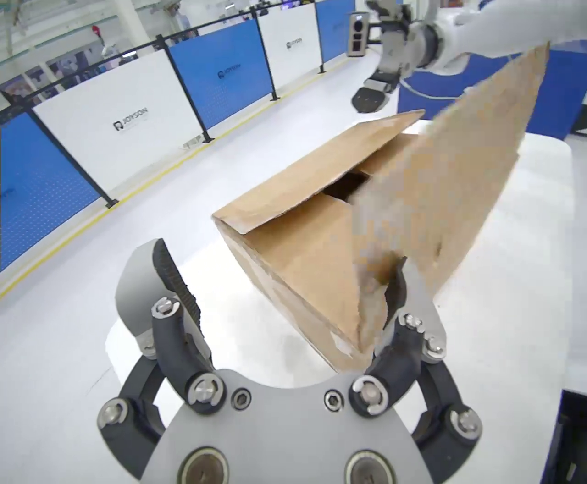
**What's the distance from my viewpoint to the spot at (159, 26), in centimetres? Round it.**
520 cm

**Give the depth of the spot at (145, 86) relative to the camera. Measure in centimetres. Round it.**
208 cm

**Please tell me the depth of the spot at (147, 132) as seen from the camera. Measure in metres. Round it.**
2.24 m

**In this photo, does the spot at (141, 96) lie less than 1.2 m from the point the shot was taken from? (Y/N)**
N

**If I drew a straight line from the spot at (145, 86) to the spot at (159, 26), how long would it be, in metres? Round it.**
5.47 m

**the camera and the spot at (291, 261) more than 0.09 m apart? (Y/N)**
Y

